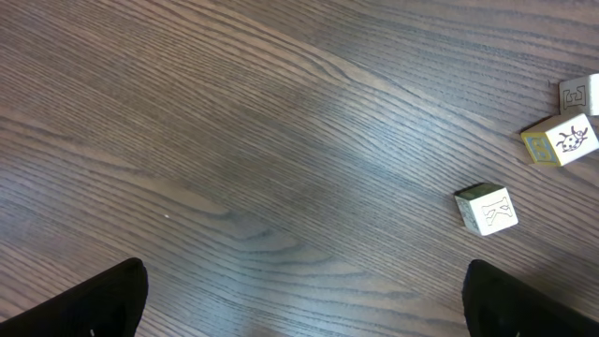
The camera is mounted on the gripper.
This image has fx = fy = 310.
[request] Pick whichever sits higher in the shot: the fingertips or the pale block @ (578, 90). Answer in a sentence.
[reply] In the shot, the pale block @ (578, 90) appears higher than the fingertips.
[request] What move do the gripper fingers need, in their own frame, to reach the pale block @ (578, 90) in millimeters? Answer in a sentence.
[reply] In the tool frame, the pale block @ (578, 90) is offset from the fingertips by 214 mm to the right, 25 mm up and 165 mm forward.
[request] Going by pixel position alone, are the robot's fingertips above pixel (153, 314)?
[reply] Yes.
